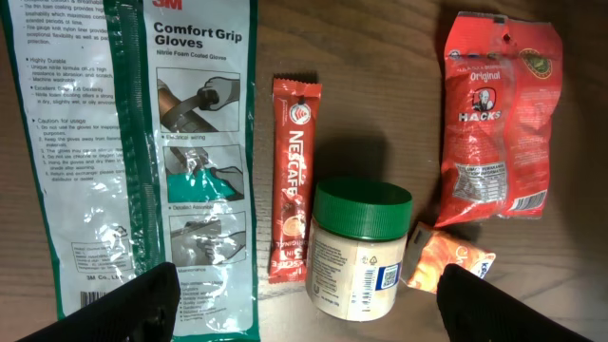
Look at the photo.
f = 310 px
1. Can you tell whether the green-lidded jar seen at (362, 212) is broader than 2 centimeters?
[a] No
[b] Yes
[b]
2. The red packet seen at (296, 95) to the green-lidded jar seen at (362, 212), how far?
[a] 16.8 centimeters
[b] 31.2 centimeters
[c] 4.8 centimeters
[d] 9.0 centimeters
[d]
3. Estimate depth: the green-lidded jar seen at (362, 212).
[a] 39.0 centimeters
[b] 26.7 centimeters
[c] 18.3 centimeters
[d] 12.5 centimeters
[c]
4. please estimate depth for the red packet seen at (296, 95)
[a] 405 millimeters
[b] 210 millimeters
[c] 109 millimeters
[b]
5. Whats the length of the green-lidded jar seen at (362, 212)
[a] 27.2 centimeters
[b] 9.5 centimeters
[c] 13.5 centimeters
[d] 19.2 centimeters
[b]
